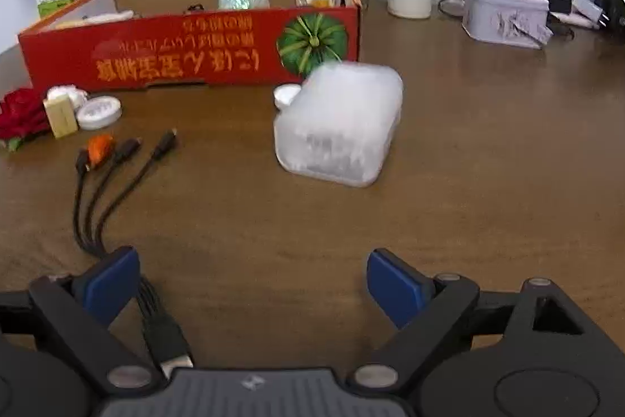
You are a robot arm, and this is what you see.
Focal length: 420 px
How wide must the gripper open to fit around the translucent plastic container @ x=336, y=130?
Best guess: 65 millimeters.

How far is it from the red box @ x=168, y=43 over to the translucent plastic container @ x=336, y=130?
They're about 188 millimeters apart.

